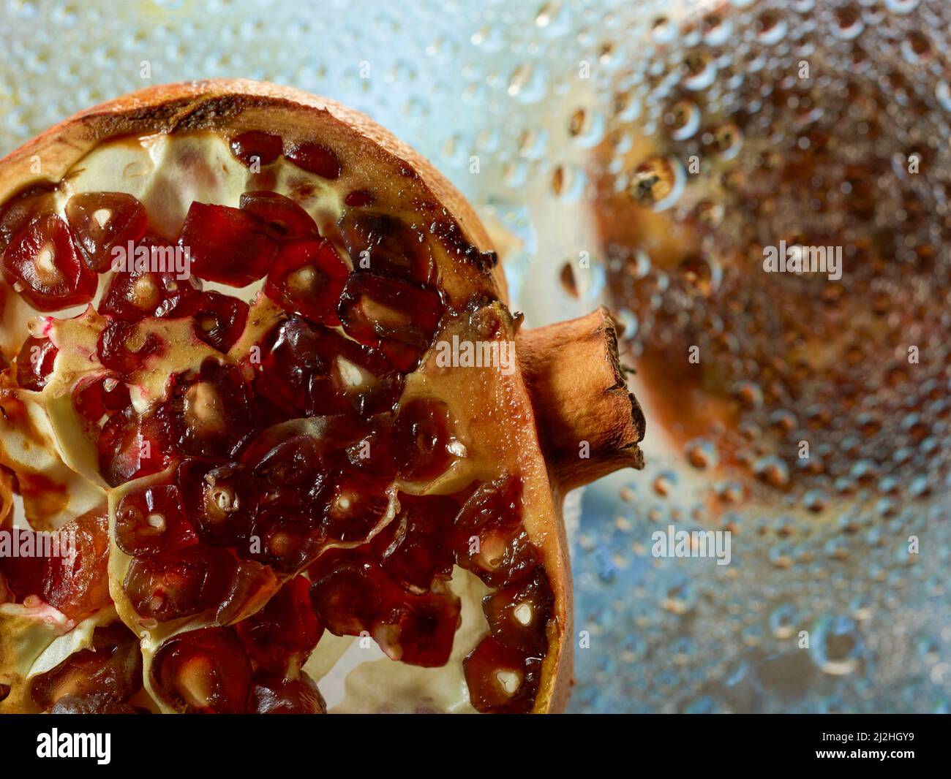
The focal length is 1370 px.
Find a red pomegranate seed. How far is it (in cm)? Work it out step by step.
Pixel: (494, 535)
Edge pixels: (490, 484), (500, 586)
Span in pixels = sqrt((500 - 490)**2 + (586 - 484)**2) = 102 px
Real span ~ 1.2 cm
Distance = focal length * real span / span in pixels = 1370 * 1.2 / 102 = 16.1 cm
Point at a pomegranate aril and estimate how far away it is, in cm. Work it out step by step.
Pixel: (80, 568)
Edge pixels: (69, 617), (95, 508)
Span in pixels = sqrt((95 - 69)**2 + (617 - 508)**2) = 112 px
Real span ~ 1.3 cm
Distance = focal length * real span / span in pixels = 1370 * 1.3 / 112 = 15.9 cm
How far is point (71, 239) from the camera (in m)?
0.161
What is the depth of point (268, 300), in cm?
16.0
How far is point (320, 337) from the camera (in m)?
0.159
